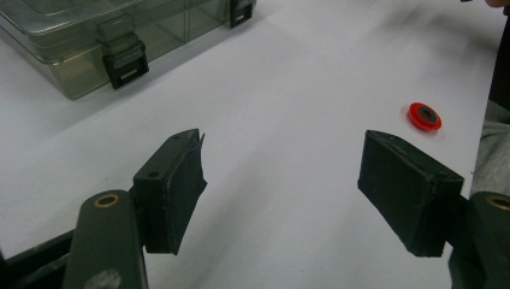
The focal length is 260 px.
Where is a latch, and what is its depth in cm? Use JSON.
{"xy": [124, 58], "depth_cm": 15.9}
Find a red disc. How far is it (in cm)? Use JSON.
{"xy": [426, 119], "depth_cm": 21.2}
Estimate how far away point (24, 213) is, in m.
0.124
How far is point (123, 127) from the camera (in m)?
0.161
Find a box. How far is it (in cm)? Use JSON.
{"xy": [89, 41], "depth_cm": 14.3}
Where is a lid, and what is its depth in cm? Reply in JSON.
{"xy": [40, 16], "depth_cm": 13.1}
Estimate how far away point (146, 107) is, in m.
0.173
